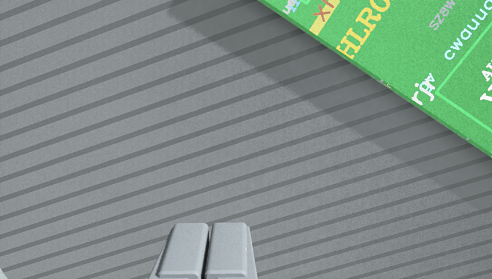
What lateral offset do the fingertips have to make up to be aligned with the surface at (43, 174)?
10.1 centimeters to the left
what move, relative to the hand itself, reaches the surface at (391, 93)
8.3 centimeters to the right / 2.5 centimeters up / 9.5 centimeters forward
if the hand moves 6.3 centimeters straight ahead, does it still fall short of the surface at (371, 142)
yes
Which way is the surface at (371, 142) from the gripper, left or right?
right
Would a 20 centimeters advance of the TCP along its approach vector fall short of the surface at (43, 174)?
no
